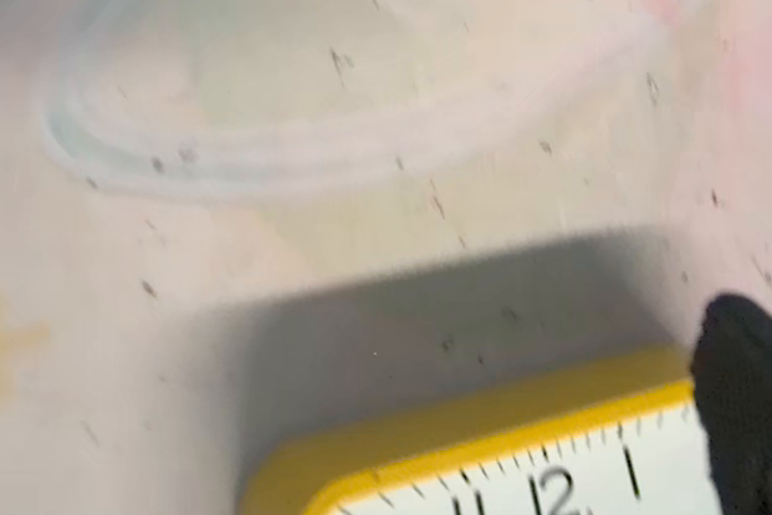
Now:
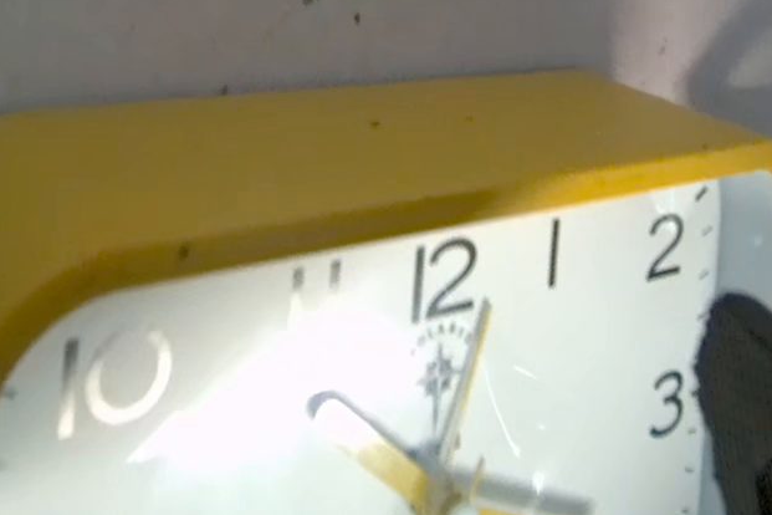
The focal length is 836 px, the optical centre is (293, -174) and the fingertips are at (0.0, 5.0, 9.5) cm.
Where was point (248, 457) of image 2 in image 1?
out of view
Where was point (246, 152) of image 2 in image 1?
[407, 427]
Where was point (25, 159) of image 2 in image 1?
[298, 456]
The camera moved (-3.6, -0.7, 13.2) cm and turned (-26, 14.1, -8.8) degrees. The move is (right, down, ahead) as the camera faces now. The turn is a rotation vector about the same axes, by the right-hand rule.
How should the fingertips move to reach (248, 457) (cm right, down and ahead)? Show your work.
Match in image 1: out of view, so can't triangulate
Depth by eye: about 10.1 cm
Right of the camera: about -0.5 cm
Down from the camera: about 7.1 cm
From the fingertips = (right, down, depth) - fingertips = (-0.5, 7.1, 10.1) - (0.0, 5.0, 9.5) = (-0.5, 2.1, 0.6) cm
Between the fingers? no
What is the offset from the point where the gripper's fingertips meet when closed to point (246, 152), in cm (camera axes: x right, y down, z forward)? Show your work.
Match in image 1: (407, 427)
Lens distortion: small, but non-square pixels can throw off triangulation
Depth by eye: about 11.2 cm
Right of the camera: about -0.6 cm
Down from the camera: about 4.1 cm
From the fingertips = (right, down, depth) - fingertips = (-0.6, 4.1, 11.2) - (0.0, 5.0, 9.5) = (-0.6, -0.9, 1.7) cm
Between the fingers? no
